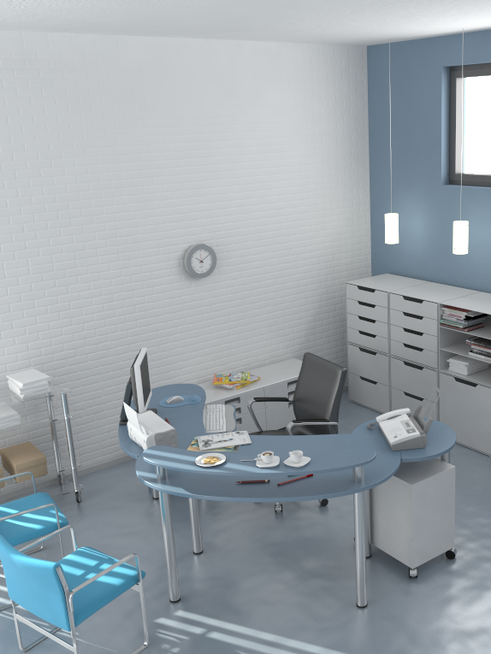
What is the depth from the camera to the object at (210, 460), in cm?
391.3
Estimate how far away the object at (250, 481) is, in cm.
397.7
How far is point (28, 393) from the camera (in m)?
5.205
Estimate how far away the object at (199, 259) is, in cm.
613.1
